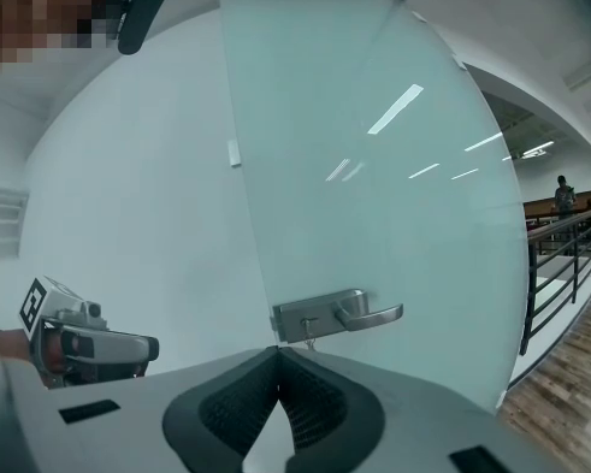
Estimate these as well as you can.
Compute the depth of the spot at pixel (382, 260) in camera coordinates. (in centimetres) Reply in plain English. Answer: The depth at the spot at pixel (382, 260) is 33.8 cm.
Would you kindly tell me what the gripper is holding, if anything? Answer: The gripper doesn't appear to be holding anything.
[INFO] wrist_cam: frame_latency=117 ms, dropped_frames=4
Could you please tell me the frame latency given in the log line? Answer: 117 ms
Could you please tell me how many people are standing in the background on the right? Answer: One person can be seen standing in the background on the right.
Let me check the distance from the spot at pixel (240, 343) to the handle at (342, 314). (in centimetres) Reply in plain English. Answer: The vector from the spot at pixel (240, 343) to the handle at (342, 314) has a length of 21.9 cm.
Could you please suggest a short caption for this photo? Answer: Gripper facing a frosted glass door
